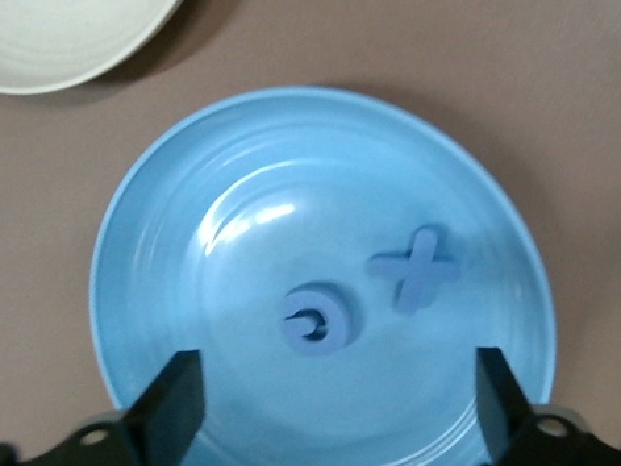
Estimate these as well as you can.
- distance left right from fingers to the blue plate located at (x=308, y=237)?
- 17 millimetres to the left
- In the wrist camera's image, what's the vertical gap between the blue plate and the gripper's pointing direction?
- 25 millimetres up
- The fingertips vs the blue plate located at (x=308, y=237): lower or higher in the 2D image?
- lower
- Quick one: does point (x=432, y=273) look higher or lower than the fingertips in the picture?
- higher
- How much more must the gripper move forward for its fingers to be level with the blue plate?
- 65 millimetres
